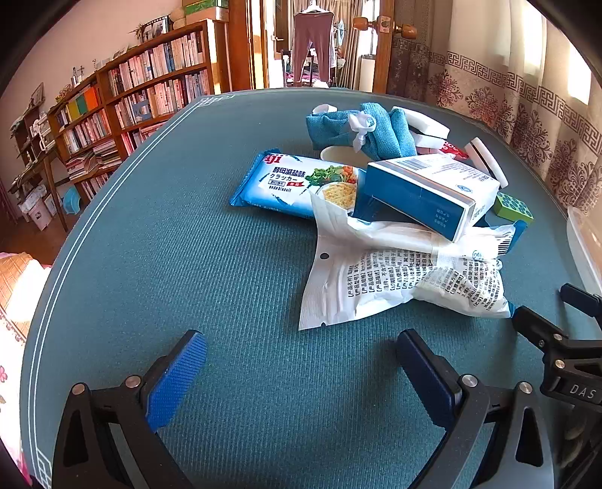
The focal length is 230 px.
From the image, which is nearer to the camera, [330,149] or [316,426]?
[316,426]

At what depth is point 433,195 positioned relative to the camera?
3.79 inches

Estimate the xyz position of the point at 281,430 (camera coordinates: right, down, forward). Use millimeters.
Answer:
(-10, 76, 87)

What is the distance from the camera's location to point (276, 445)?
0.269 feet

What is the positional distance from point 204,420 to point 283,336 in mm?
61

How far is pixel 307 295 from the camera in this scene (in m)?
0.124

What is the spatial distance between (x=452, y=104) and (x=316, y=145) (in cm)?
65.8

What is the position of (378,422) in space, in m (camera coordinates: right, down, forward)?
(0.036, 0.075, 0.087)

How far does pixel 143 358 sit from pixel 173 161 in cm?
23.0

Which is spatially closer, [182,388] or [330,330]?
[182,388]

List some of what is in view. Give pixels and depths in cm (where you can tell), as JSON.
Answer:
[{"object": "blue cloth", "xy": [390, 137], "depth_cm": 13.6}, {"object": "bookshelf", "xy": [132, 94]}, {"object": "white printed bag", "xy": [395, 286], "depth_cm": 10.3}, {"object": "blue cracker packet", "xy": [294, 184], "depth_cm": 15.5}, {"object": "teal table mat", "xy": [188, 245], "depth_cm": 15.3}, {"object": "blue-and-white medicine box", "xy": [425, 188], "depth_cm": 9.9}]

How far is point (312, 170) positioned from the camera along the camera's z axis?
0.513 feet

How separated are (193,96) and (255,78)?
384mm

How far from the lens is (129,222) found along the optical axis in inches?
6.78

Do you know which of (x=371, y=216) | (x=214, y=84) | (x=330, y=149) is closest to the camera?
(x=371, y=216)

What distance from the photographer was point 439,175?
0.373 ft

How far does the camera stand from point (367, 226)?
11.1 cm

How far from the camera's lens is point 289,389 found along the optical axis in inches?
3.90
